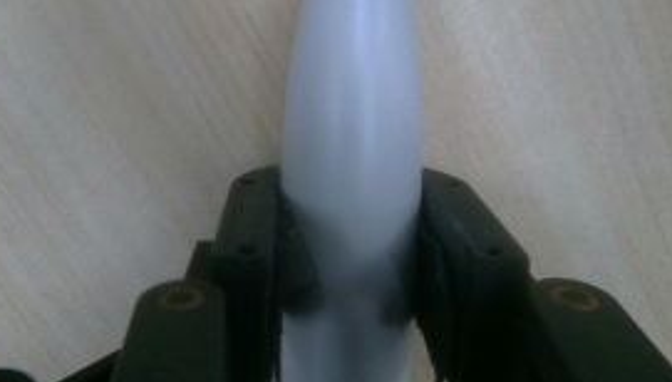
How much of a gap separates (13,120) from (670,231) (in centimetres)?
13.8

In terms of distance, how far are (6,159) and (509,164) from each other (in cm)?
10.3

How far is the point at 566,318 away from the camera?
6.6 centimetres

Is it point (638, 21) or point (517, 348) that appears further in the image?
point (638, 21)

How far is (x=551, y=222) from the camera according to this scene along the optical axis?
11.7cm

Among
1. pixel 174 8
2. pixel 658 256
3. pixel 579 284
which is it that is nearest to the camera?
pixel 579 284

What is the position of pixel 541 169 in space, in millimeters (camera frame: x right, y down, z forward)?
(42, -4, 114)

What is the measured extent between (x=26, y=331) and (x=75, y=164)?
0.133 feet

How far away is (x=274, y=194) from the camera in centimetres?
8.4

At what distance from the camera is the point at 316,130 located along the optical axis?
3.10 inches

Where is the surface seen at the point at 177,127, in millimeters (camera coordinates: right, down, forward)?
(-32, -13, 106)

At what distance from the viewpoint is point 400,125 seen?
79 millimetres

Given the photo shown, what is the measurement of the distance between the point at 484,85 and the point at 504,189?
0.072 feet

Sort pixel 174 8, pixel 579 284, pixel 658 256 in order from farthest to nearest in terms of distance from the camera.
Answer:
pixel 658 256 → pixel 174 8 → pixel 579 284

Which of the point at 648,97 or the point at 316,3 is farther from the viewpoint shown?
the point at 648,97

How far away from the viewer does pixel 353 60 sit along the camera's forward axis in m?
0.08

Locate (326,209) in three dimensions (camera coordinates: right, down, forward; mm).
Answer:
(-2, 3, 80)

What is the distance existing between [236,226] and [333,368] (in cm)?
2.8

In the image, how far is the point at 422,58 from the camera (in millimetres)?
106

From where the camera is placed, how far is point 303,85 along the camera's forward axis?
0.259 feet

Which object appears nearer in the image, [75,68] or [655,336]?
[75,68]

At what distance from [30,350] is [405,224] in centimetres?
9.1

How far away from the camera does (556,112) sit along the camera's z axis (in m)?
0.11
